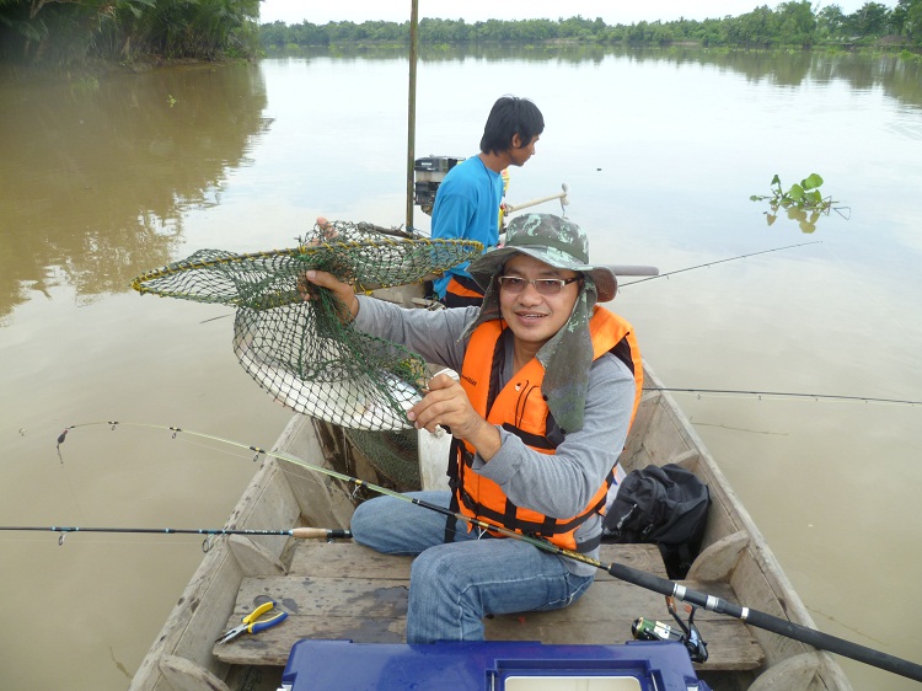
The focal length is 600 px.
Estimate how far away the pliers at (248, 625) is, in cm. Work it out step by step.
Opposite edges: (217, 644), (283, 610)
Physical span across the line of sight ≈ 31.3 cm
Apparent span = √((283 - 217)² + (644 - 610)²) = 74 px
Depth = focal length · physical span / apparent span = 600 · 31.3 / 74 = 253.8 cm
